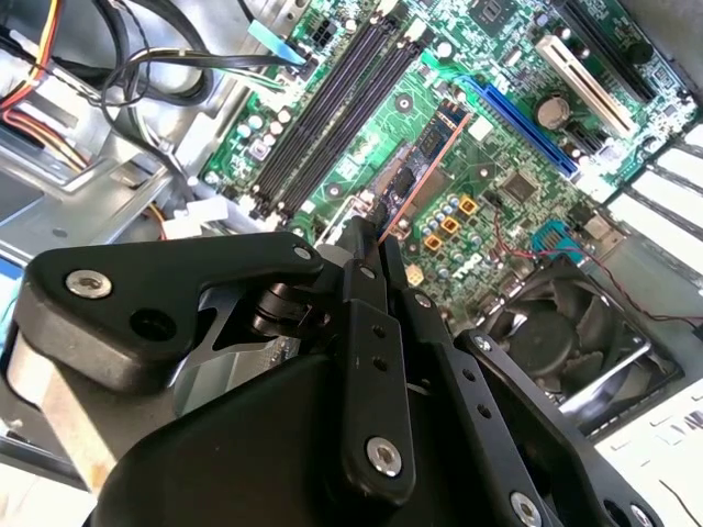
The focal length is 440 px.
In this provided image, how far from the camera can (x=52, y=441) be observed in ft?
0.240

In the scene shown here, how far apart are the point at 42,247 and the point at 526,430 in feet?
0.619

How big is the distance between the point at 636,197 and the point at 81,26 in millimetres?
378

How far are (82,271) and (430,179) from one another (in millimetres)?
264

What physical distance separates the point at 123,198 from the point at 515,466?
0.780 feet

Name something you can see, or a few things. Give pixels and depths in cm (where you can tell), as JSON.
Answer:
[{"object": "ram", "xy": [423, 165]}, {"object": "green motherboard", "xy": [483, 132], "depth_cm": 29.2}]

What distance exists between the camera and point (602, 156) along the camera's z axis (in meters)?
0.304

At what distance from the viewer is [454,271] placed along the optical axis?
34.7cm

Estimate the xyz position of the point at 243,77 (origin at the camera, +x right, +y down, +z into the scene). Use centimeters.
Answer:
(-5.6, -9.7, 22.7)

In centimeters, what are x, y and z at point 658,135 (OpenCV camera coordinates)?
(21.4, -8.8, 29.8)

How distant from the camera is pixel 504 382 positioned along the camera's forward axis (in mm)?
104

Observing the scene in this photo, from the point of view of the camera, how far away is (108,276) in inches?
2.84

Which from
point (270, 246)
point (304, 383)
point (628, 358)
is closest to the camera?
point (304, 383)

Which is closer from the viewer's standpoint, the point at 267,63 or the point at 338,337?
the point at 338,337

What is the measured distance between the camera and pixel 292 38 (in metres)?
0.261

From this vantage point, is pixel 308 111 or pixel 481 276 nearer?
pixel 308 111

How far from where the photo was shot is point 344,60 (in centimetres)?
26.5

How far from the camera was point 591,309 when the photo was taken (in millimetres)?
242
